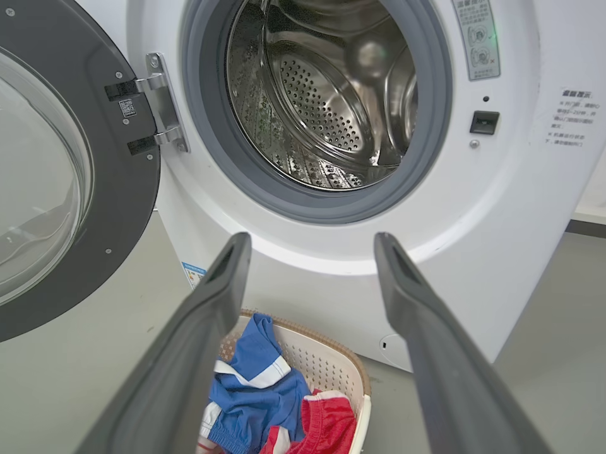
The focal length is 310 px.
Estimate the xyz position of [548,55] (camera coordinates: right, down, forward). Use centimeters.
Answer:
(19.3, -13.5, 23.4)

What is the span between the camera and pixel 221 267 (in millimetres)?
94

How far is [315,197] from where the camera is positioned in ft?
1.562

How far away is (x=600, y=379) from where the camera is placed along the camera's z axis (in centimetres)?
54.3

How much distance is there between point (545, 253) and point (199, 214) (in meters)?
0.494

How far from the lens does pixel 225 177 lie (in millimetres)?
494

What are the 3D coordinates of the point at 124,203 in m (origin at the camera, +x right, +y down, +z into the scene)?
(-0.254, -0.033, 0.442)

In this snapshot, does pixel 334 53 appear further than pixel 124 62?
Yes

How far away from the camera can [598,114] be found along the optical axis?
0.792ft

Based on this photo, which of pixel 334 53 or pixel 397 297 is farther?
pixel 334 53

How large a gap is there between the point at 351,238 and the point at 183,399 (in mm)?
402

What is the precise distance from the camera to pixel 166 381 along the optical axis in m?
0.063

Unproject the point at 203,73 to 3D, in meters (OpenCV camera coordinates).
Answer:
(-0.133, -0.206, 0.413)

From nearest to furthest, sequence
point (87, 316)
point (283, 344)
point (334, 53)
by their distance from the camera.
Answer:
point (283, 344)
point (334, 53)
point (87, 316)

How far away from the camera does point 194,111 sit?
0.443 meters

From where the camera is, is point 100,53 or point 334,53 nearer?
point 100,53

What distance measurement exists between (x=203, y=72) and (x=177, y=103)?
0.065 m

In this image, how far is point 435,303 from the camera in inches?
3.16

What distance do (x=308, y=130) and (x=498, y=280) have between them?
57.1 cm

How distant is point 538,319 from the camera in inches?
25.84

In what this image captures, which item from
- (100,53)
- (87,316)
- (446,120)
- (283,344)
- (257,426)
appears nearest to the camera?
(446,120)

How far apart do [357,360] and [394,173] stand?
27.5 centimetres

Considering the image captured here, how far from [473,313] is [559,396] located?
1.021 feet
